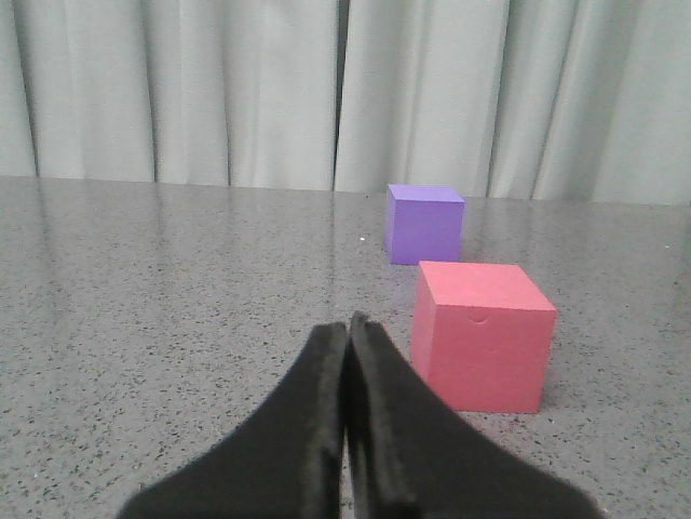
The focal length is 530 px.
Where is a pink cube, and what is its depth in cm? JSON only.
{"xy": [483, 319], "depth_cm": 26.1}
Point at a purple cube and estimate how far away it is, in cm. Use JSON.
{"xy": [423, 213], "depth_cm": 45.9}
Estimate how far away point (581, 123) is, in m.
0.71
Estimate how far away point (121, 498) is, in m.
0.21
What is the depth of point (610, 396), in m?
0.30
